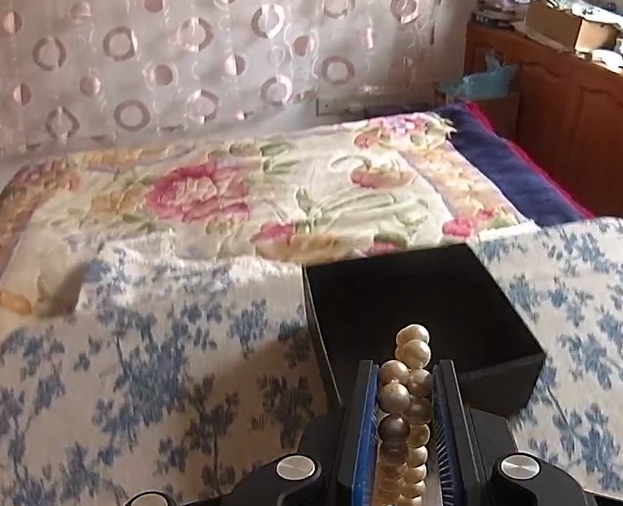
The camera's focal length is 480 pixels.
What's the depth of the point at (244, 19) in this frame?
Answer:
Approximately 1.86 meters.
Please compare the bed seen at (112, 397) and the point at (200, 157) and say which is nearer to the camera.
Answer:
The bed seen at (112, 397).
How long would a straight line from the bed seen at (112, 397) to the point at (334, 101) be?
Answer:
Approximately 2.02 meters.
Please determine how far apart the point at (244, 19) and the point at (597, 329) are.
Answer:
Approximately 1.93 meters.
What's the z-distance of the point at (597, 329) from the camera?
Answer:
Approximately 0.34 meters.
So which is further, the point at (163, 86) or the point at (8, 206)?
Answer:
The point at (163, 86).
